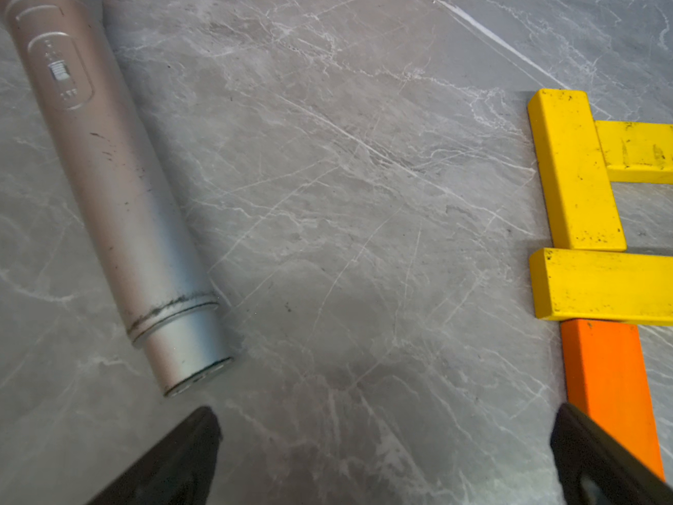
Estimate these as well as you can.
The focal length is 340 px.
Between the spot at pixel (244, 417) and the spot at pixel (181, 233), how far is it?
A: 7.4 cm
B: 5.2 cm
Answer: A: 7.4 cm
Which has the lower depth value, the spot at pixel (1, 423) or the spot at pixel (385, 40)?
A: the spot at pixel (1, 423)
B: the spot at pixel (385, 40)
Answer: A: the spot at pixel (1, 423)
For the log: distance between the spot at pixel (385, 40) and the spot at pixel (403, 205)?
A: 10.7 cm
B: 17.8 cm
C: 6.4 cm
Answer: A: 10.7 cm
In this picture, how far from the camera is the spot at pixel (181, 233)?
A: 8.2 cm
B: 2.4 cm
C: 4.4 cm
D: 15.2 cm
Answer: D: 15.2 cm
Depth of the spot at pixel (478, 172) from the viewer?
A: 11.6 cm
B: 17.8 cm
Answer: B: 17.8 cm
